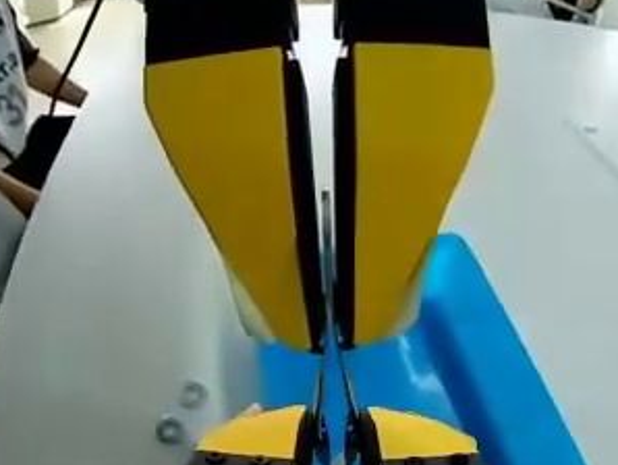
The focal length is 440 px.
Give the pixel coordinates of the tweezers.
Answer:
(324,329)

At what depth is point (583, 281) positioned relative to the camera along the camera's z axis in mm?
279

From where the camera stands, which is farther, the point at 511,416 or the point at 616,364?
the point at 616,364

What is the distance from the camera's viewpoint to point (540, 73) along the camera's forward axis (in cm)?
55.5

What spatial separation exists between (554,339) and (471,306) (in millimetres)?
78

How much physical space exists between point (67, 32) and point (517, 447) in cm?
396.6

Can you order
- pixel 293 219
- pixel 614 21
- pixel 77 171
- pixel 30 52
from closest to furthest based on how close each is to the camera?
pixel 293 219 < pixel 77 171 < pixel 30 52 < pixel 614 21

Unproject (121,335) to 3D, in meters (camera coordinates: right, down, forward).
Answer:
(-0.117, 0.064, 0.251)

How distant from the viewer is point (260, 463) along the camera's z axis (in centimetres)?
7.8

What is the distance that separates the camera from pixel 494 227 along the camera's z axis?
32.1 cm

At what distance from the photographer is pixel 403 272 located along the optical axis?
0.211ft

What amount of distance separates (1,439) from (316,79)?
1.550 feet

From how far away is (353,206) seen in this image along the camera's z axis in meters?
0.062

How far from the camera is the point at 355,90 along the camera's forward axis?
57mm

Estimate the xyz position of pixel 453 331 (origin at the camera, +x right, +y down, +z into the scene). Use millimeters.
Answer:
(83, 58, 243)

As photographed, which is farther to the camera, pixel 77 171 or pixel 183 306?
pixel 77 171

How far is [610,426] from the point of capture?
198mm

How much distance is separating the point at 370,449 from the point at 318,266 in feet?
0.155
